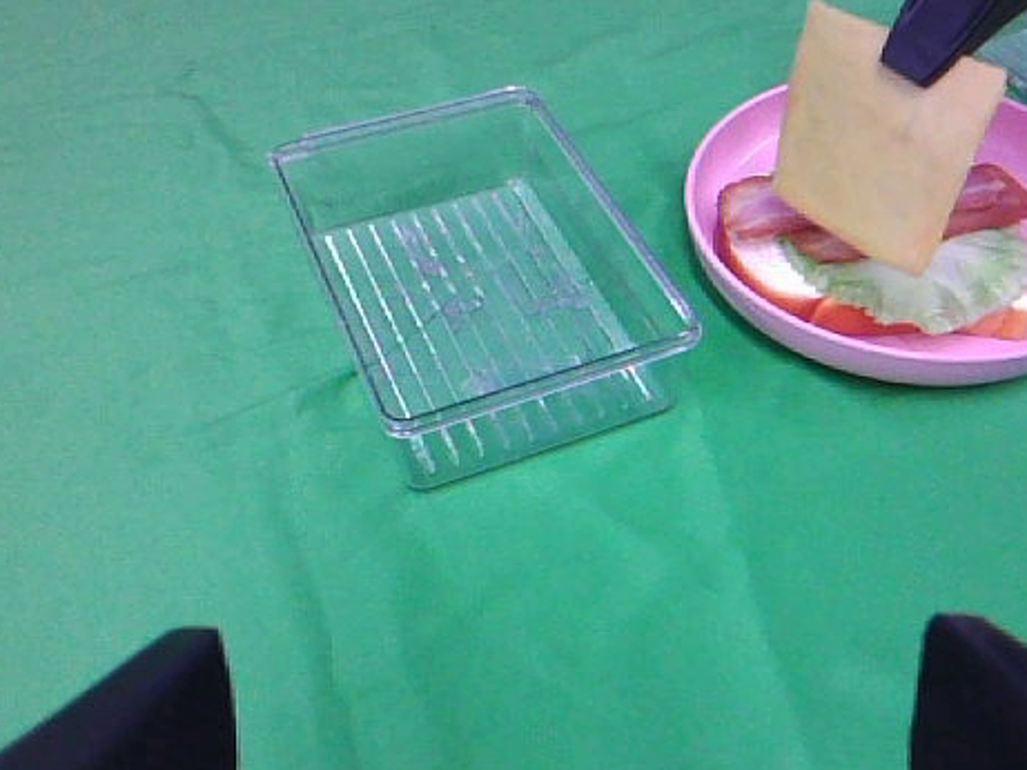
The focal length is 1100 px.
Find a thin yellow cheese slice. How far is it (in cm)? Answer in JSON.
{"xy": [878, 147], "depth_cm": 43.4}
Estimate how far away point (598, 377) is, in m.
0.426
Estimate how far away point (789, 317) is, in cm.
47.1
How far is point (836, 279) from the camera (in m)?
0.487
